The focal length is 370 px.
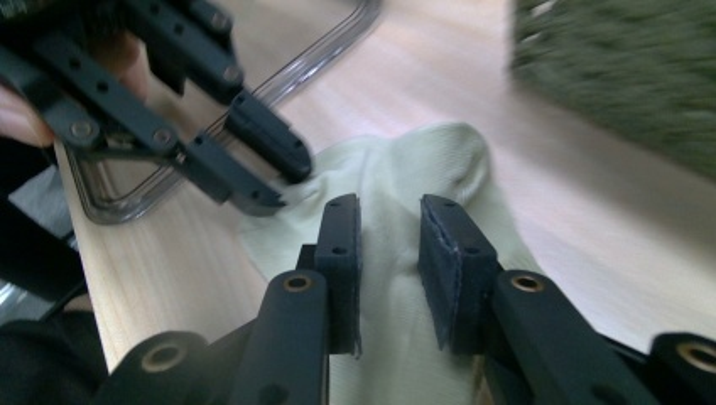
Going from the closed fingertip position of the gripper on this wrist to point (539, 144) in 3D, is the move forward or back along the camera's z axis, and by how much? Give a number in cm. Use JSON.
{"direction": "forward", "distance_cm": 2.3}

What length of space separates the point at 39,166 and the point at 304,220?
147.7 centimetres

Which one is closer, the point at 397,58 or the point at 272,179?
the point at 272,179

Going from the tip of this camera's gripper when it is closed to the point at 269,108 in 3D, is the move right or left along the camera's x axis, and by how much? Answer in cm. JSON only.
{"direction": "left", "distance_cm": 4.3}

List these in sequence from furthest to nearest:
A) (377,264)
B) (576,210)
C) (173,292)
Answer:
1. (173,292)
2. (576,210)
3. (377,264)

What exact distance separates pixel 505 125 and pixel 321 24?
5.12 inches

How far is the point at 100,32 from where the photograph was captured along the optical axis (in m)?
0.136

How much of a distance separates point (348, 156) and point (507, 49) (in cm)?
9.0

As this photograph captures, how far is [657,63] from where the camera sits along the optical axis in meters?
0.101

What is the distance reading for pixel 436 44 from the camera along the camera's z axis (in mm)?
179

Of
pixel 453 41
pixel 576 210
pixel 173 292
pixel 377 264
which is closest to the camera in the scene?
pixel 377 264

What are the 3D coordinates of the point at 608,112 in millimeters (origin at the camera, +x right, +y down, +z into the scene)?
(85, -30, 123)

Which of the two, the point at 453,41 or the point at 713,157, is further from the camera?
the point at 453,41

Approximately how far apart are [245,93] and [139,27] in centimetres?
4.4

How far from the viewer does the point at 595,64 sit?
4.53 inches

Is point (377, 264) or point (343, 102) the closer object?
point (377, 264)

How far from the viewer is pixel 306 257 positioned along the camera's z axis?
8.1 cm

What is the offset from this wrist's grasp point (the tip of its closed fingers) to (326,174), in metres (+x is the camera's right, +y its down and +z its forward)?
(-0.020, -0.016, 0.024)

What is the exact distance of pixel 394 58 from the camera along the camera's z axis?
7.23 inches

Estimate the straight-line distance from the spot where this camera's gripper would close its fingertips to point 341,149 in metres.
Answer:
0.051

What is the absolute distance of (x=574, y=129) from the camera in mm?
134

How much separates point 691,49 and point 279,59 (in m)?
0.181

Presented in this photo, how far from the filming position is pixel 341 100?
0.180 m

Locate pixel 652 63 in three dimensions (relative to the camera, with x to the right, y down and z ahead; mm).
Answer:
(83, -39, 102)

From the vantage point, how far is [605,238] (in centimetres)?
11.3

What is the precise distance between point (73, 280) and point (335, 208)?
1.479 ft

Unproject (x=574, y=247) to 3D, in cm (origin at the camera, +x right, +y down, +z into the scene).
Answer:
(6.8, 1.4, 11.4)
